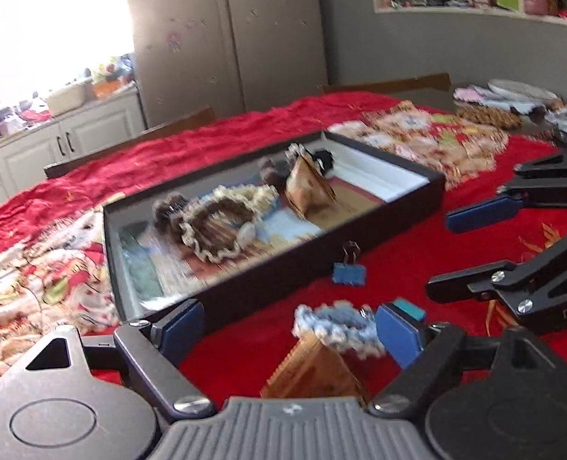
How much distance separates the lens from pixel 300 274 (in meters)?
0.265

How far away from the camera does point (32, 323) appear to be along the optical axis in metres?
0.264

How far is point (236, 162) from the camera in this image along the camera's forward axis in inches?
16.98

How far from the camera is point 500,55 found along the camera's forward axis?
821 mm

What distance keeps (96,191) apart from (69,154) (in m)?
1.385

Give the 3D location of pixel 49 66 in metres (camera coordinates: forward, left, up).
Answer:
(1.626, 1.507, 1.030)

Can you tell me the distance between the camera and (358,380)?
185 millimetres

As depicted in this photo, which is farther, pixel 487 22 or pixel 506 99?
pixel 487 22

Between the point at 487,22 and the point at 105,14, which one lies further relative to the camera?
the point at 105,14

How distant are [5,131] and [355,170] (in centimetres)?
197.9

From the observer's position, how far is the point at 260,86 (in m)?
1.511

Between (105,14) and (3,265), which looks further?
(105,14)

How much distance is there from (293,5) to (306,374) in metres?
1.676

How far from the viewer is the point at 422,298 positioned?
242 millimetres

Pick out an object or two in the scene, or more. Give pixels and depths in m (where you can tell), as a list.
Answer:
- blue clip [348,273]: 0.271 m
- blue scrunchie [335,326]: 0.189 m
- tray [390,202]: 0.285 m
- brown comb [316,372]: 0.168 m
- table [459,262]

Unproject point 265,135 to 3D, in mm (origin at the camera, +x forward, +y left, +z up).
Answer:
(606, 32, 172)

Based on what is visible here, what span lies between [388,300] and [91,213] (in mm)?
414

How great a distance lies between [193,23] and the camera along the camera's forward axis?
4.086 ft
